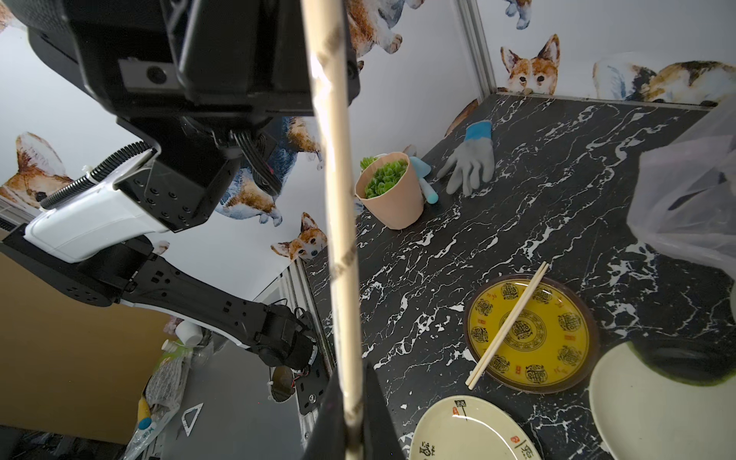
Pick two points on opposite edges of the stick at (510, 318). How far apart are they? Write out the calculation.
Real size ≈ 19.6 cm
Opposite edges: (468, 386), (546, 263)
Size in pixels = √((546 - 468)² + (386 - 263)²) = 146 px
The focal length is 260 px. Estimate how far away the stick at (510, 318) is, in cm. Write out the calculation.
Distance = focal length × real size / size in pixels = 260 × 19.6 / 146 = 34.9 cm
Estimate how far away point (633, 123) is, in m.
0.44
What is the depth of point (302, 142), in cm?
65.0
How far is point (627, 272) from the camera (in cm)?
32.8
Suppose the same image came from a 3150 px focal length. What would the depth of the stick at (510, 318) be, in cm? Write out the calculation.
Distance = focal length × real size / size in pixels = 3150 × 19.6 / 146 = 422.9 cm
